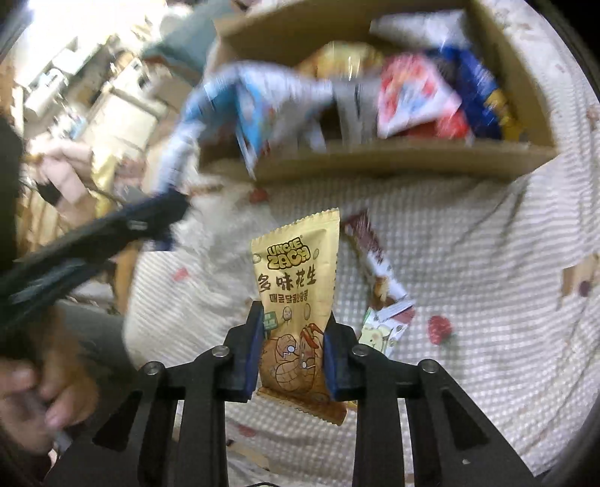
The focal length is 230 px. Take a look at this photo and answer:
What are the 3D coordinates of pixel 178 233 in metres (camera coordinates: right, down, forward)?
(-0.163, -0.022, 0.309)

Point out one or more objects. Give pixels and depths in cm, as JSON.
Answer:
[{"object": "yellow peanut packet", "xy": [296, 285], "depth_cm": 10.7}, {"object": "small cartoon packet", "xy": [383, 333], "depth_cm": 15.6}]

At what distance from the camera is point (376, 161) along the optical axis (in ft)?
0.437

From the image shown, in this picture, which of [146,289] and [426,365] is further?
[146,289]

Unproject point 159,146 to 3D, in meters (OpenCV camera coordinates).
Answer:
(-1.279, -1.004, 1.832)

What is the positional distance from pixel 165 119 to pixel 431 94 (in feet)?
9.173

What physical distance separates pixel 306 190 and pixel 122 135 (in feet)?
8.649

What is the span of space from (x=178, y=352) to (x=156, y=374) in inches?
7.69

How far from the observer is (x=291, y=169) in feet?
0.540

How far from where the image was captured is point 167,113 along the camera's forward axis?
2.071 m

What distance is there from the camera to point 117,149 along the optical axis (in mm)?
1727

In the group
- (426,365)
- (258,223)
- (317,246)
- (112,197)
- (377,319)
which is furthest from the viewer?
(112,197)

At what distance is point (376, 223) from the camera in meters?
0.170

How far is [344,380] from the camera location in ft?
0.223

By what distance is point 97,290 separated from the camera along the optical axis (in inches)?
47.41

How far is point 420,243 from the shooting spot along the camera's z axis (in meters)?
0.152

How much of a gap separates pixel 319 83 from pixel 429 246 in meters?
0.148

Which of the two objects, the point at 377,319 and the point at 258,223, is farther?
the point at 258,223
